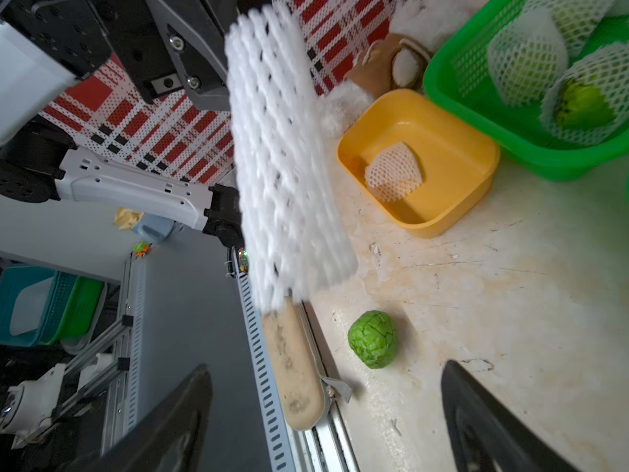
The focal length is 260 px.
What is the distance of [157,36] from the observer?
16.0 cm

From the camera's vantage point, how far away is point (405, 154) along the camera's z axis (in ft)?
1.437

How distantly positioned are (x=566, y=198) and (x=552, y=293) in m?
0.114

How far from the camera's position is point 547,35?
0.316 metres

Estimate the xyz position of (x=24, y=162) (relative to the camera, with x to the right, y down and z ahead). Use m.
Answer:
(-0.359, -0.085, 0.335)

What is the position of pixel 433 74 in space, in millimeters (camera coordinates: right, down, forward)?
(175, -223, 384)

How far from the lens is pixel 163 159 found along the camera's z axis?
0.711 metres

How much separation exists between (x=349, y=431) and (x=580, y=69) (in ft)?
1.639

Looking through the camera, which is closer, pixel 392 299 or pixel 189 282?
pixel 392 299

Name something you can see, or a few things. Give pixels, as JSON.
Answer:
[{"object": "foam net", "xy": [287, 164]}]

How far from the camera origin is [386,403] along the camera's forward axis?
34.4cm

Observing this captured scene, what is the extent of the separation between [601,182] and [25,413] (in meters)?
1.294

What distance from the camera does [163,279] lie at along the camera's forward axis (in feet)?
2.439

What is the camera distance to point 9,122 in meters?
0.282

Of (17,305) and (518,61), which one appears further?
(17,305)

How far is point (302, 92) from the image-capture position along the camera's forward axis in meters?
0.091

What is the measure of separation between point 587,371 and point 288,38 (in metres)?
0.380

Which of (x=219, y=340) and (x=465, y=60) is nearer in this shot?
(x=465, y=60)
